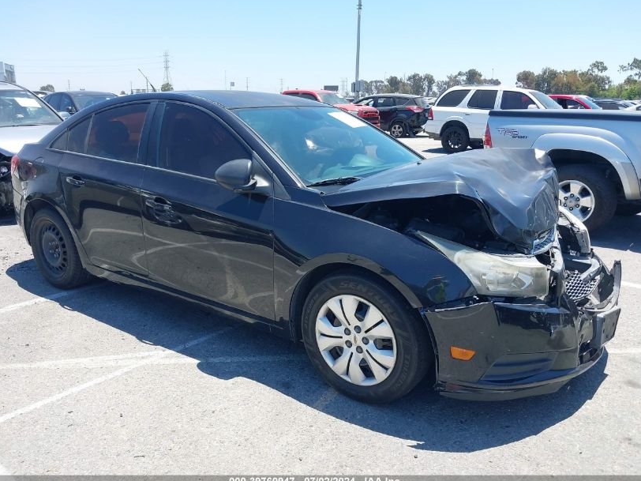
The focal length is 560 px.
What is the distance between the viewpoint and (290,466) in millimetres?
2722

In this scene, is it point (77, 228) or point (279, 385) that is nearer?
point (279, 385)

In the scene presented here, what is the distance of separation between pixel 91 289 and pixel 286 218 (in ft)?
8.98

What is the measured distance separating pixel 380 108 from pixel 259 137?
1920 cm

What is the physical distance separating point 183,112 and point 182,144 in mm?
242

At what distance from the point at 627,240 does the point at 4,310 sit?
22.5 feet

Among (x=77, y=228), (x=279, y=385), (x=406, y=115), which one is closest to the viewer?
(x=279, y=385)

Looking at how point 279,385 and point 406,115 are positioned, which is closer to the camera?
point 279,385

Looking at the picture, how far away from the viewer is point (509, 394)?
9.32 feet

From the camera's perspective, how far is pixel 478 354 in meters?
2.81

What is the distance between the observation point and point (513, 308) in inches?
109

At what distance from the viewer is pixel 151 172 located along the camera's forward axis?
406 centimetres

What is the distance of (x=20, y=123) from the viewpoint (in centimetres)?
874

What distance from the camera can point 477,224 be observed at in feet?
10.6

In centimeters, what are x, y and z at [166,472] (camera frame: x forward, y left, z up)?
(270, 74, -112)

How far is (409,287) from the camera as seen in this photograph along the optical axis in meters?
2.87

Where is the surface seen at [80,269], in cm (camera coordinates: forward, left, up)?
(496, 213, -26)

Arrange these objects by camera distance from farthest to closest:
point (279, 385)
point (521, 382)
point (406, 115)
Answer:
point (406, 115), point (279, 385), point (521, 382)

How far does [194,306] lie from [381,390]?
61.9 inches

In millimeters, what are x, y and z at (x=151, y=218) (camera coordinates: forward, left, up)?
(4009, 1210, 159)

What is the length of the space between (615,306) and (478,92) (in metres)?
13.3

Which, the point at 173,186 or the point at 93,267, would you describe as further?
the point at 93,267

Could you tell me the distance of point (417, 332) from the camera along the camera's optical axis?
294cm
